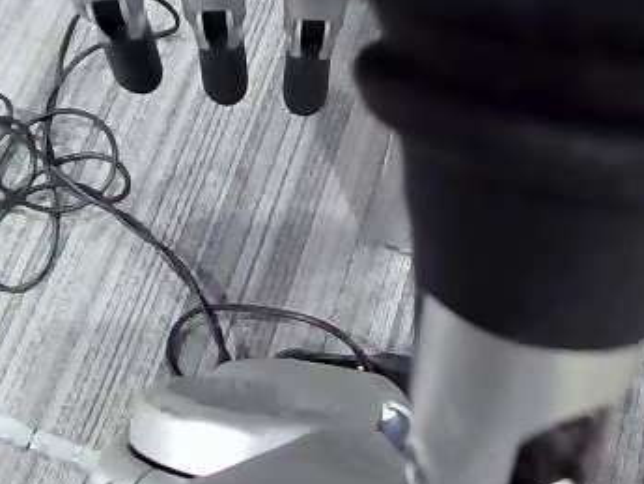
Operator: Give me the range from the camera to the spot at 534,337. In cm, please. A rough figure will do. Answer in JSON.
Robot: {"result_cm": 6}
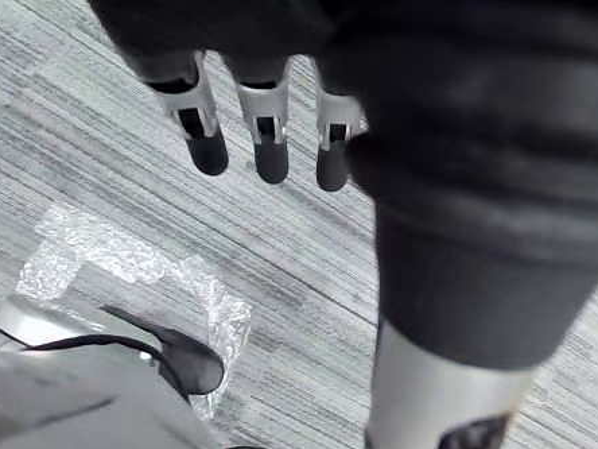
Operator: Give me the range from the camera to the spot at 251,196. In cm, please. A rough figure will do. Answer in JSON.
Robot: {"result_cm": 59}
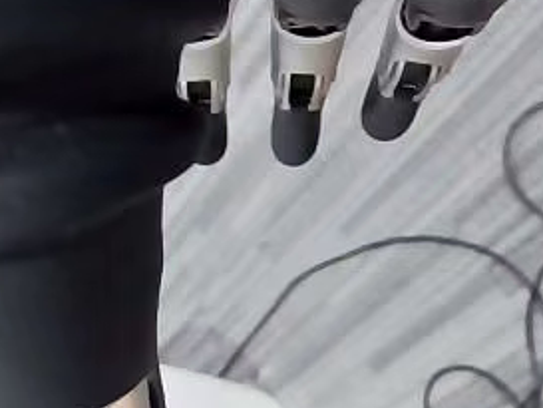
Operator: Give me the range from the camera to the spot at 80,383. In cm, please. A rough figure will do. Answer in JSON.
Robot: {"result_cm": 6}
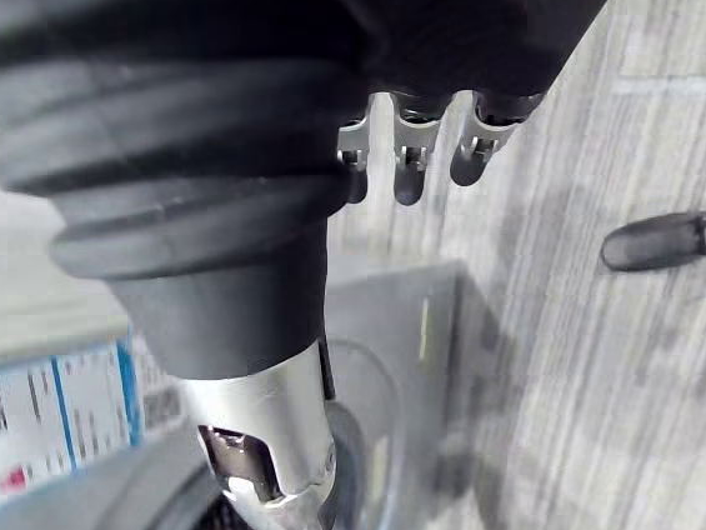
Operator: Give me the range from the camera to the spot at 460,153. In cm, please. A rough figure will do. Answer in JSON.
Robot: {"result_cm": 18}
